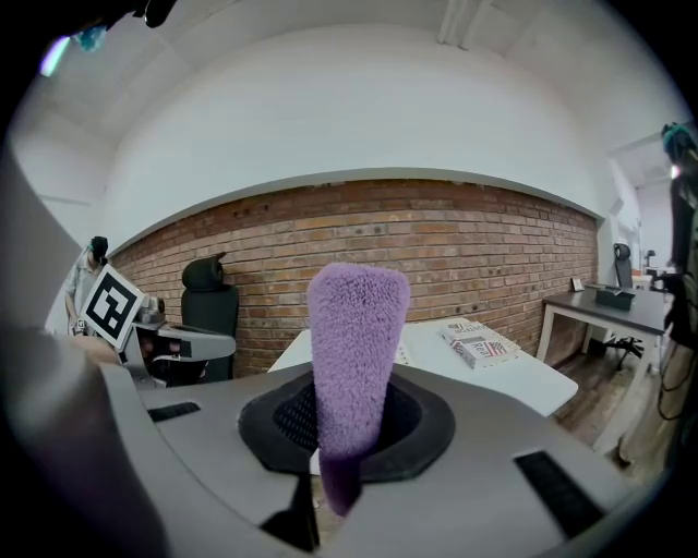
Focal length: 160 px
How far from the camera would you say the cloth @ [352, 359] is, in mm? about 59 mm
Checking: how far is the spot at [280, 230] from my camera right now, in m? about 0.748 m
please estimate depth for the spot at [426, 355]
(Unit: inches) about 18.5 in
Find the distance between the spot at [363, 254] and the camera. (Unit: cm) about 74.3 cm
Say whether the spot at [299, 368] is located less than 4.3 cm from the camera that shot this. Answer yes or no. no
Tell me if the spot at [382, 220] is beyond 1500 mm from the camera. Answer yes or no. no
